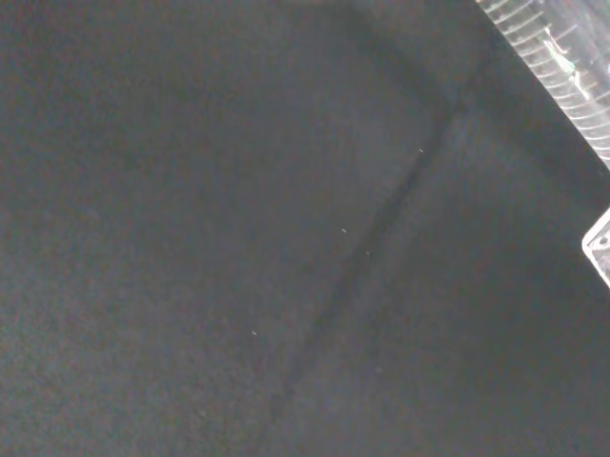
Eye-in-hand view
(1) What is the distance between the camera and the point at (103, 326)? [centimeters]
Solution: 25.4 cm
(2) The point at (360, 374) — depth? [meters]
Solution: 0.299 m
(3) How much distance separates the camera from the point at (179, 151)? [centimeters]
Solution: 26.1 cm
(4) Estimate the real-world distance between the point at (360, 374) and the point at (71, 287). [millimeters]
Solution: 146 mm
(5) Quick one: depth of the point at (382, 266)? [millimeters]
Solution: 300 mm
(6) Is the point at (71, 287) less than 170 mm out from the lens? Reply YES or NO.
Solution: NO
